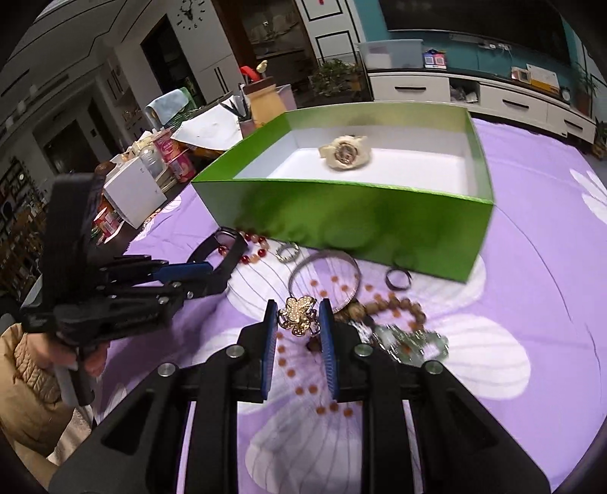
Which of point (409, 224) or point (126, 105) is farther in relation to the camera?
point (126, 105)

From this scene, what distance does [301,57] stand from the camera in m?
2.88

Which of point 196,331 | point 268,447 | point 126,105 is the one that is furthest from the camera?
point 126,105

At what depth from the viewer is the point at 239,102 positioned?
1.452 ft

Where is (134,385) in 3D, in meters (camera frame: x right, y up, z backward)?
(-0.164, -0.136, -0.156)

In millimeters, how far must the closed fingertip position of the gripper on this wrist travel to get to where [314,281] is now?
60

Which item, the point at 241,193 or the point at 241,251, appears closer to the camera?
the point at 241,193

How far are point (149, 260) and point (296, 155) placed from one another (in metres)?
0.27

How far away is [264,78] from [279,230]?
319 millimetres

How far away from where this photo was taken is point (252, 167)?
306mm

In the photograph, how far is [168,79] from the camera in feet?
8.57

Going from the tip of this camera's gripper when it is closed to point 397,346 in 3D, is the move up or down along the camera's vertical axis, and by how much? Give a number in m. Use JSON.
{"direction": "down", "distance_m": 0.022}

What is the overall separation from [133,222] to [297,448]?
1.574 feet

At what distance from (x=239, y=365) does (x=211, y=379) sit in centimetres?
1.3

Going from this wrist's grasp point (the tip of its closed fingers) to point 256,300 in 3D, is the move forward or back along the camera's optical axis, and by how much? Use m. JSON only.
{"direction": "forward", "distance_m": 0.061}

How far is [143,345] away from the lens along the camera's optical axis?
0.19 m

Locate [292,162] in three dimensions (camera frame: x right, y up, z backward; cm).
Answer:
(-1.1, 13.0, -34.6)

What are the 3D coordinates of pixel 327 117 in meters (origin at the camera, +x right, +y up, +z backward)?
(0.041, 0.191, -0.306)

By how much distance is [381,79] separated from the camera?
51.16 inches

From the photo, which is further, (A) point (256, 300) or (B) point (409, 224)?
(A) point (256, 300)

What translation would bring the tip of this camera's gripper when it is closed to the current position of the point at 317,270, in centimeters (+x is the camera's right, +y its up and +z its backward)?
(1.3, 1.7, -6.5)

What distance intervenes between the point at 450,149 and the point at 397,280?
21.2 cm

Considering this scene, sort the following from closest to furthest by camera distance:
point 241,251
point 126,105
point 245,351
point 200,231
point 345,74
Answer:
point 245,351, point 241,251, point 200,231, point 345,74, point 126,105

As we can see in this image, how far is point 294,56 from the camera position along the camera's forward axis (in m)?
2.78

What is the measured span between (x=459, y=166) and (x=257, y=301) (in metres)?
0.28

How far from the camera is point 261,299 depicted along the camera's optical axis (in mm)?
190

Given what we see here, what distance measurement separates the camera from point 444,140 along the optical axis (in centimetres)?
23.8
